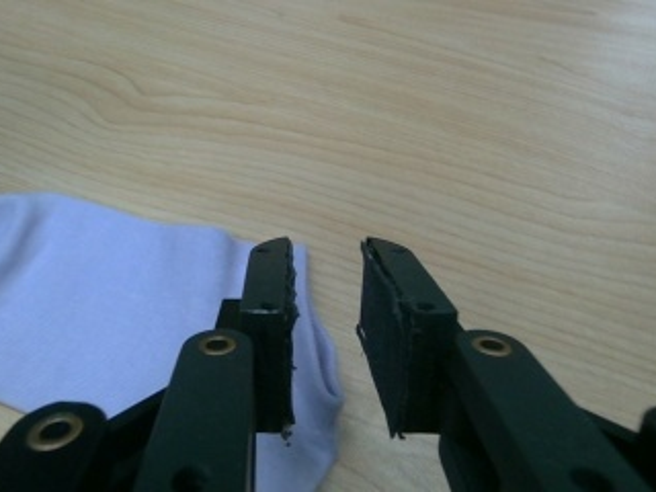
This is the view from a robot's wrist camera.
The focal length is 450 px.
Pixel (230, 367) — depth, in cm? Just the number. 6.3
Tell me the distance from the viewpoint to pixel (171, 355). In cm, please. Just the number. 14.6
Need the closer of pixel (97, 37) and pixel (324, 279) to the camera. pixel (324, 279)
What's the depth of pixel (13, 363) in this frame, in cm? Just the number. 14.2
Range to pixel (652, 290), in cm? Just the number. 17.3
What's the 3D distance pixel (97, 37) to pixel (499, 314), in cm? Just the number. 26.4
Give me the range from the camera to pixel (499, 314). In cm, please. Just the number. 16.4
